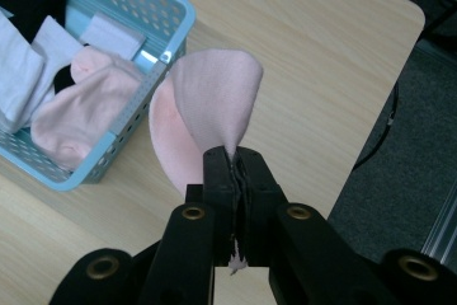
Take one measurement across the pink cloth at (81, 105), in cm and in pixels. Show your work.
True size ≈ 12.4 cm
Endpoints: (46, 154), (117, 58)
Apparent size = √((117 - 46)² + (154 - 58)²) = 119 px
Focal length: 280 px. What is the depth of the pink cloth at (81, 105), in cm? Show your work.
Distance = focal length · true size / apparent size = 280 · 12.4 / 119 = 29.2 cm
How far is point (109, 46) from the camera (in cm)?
33.6
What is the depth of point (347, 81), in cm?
34.6
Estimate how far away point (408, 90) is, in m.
1.05
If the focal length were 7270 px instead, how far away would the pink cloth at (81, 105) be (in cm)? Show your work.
Distance = focal length · true size / apparent size = 7270 · 12.4 / 119 = 757.5 cm
